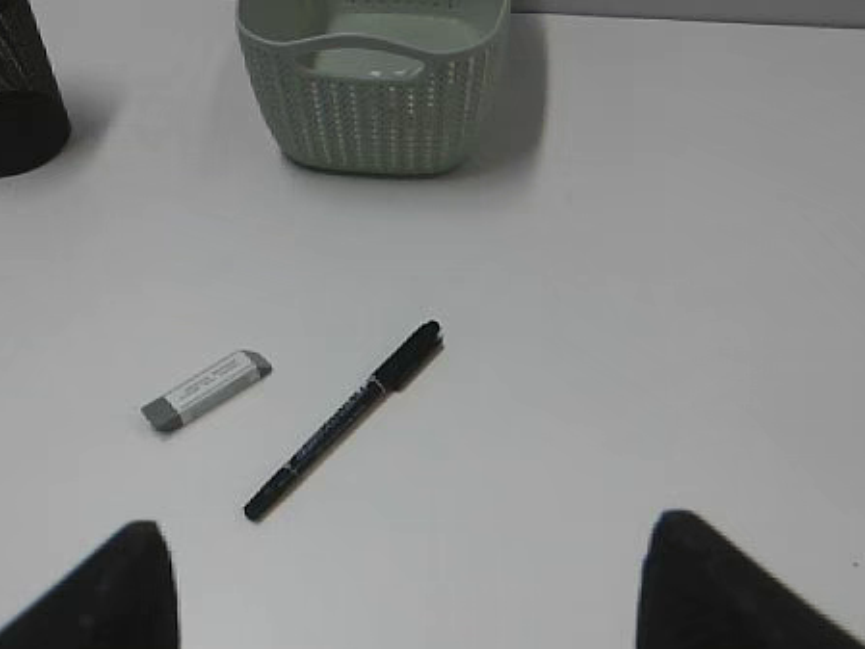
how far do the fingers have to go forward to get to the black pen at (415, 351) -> 33.1 centimeters.
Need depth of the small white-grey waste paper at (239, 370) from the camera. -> 45.5 centimeters.
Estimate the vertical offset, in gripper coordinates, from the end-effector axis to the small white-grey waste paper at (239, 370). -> Down: 10.5 centimeters.
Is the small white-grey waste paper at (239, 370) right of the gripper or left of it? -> Left.
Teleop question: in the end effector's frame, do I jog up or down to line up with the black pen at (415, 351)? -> Down.
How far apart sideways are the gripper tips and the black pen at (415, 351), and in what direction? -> Right: 0.7 centimeters.
